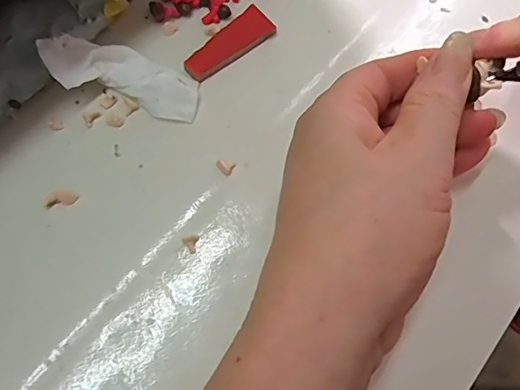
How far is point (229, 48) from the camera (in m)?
0.24
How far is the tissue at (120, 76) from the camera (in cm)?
22.6
